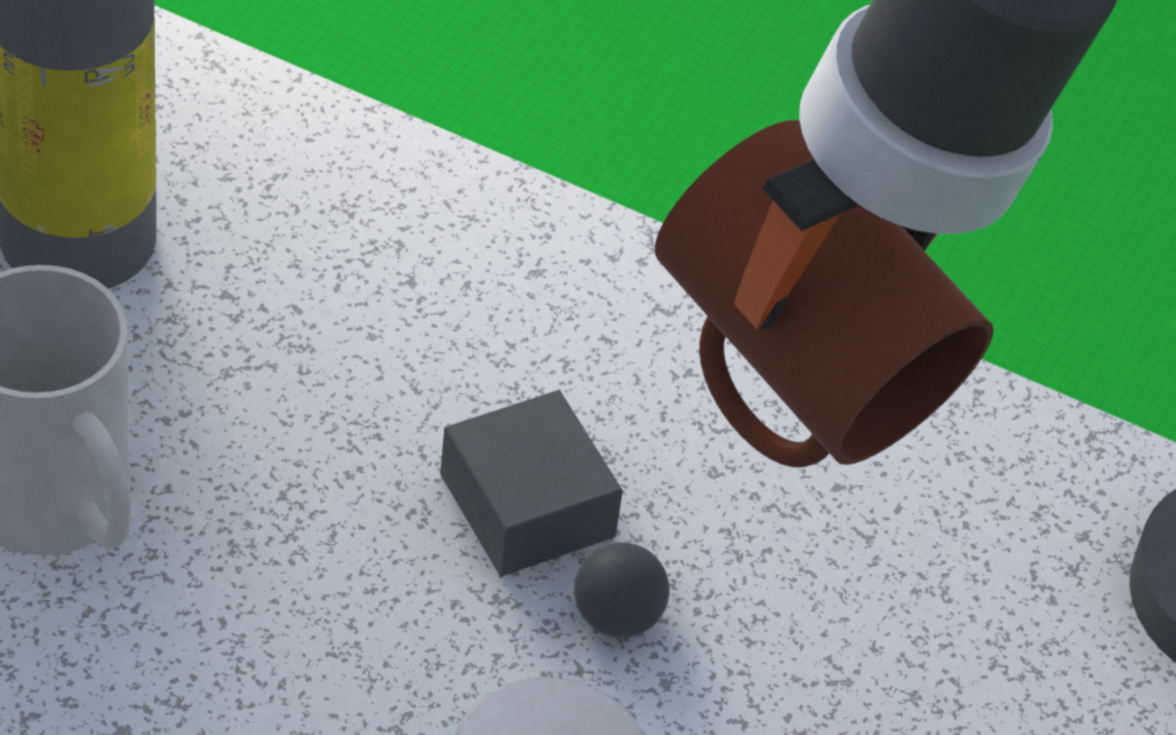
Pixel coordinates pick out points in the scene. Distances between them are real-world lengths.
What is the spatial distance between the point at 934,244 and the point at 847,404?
135.5 cm

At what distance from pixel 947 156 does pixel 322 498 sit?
1.595ft

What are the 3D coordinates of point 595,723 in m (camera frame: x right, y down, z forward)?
(0.003, 0.143, 1.378)

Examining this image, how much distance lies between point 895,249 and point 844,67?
0.301ft

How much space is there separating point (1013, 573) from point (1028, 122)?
44.9 cm

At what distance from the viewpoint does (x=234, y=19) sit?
266.6cm

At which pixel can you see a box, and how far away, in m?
(530, 482), 1.544 m

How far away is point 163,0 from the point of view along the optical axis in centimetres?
267.3

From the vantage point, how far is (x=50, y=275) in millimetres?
1505

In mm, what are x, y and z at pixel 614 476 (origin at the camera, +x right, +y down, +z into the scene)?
(12, 49, 1552)

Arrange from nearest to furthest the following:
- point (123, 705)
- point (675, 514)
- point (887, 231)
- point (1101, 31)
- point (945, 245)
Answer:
point (887, 231) → point (123, 705) → point (675, 514) → point (945, 245) → point (1101, 31)

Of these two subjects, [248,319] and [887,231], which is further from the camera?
[248,319]

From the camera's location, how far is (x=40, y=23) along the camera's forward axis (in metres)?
1.507

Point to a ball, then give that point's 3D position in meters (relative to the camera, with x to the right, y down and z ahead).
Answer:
(621, 590), at (0.015, 0.098, 1.507)

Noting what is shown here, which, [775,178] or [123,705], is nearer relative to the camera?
[775,178]

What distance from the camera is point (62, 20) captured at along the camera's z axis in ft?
4.935

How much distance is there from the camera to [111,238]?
1620 millimetres

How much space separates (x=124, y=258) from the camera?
163.6 cm

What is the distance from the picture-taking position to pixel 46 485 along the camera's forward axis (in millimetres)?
1501
